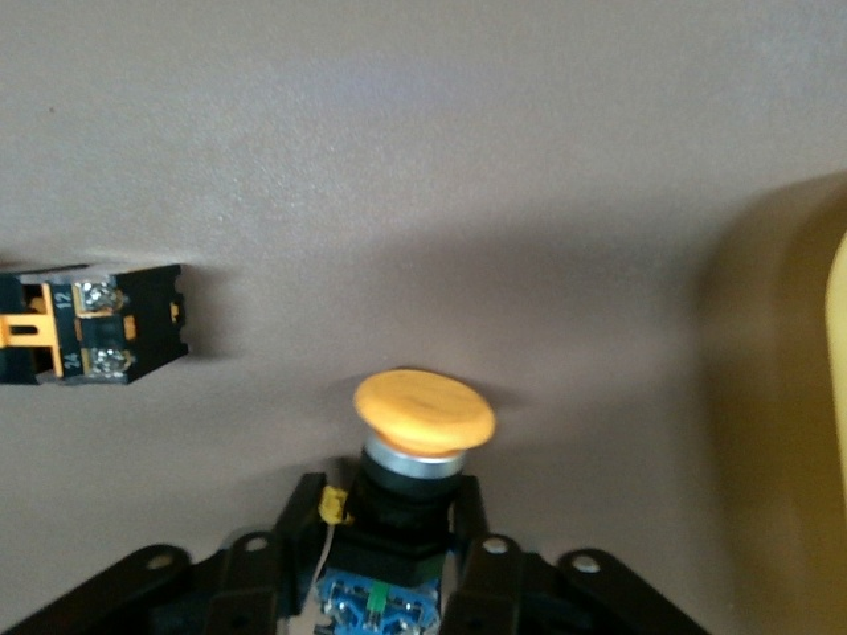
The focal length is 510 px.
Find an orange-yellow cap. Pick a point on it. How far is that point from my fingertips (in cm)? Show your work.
Where the fingertips would meet: pixel (393, 505), depth ≈ 16.4 cm
Orange-yellow cap: pixel (425, 413), depth ≈ 14.0 cm
Forward = object depth − fingertip depth = 14.0 − 16.4 = -2.4 cm
Right of the fingertips ≈ 1.0 cm
Down from the fingertips ≈ -3.4 cm
Straight-line distance = √(forward² + right² + down²) = √((-2.4)² + 1.0² + (-3.4)²) = 4.3 cm
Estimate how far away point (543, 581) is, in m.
0.111
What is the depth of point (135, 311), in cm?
13.5
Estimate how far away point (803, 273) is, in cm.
14.2
